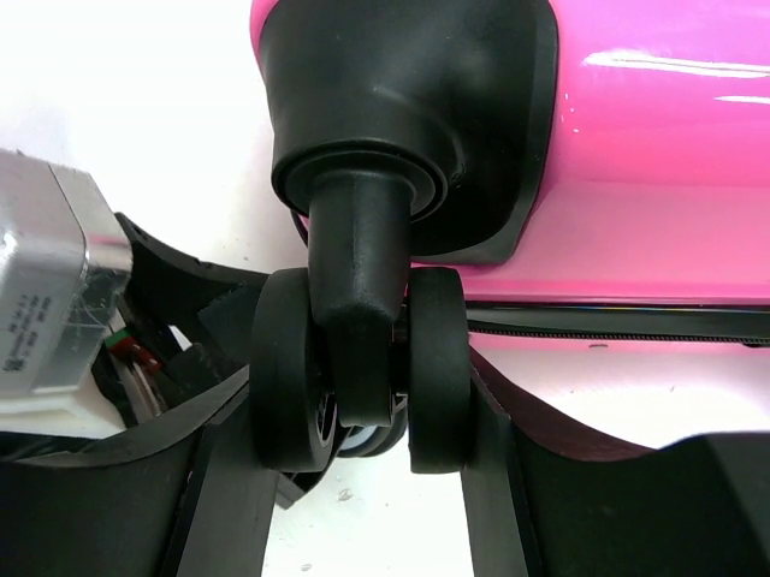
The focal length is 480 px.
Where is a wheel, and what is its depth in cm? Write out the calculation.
Position in the image: (439, 362)
Endpoints: (440, 269), (440, 473)
Span in the image = 473 - 269 = 204 px
Actual span ≈ 4.7 cm
Distance from the camera = focal length × actual span / span in the image = 480 × 4.7 / 204 = 11.1 cm
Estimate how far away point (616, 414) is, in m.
0.29
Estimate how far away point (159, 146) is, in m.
0.38
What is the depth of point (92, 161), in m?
0.39
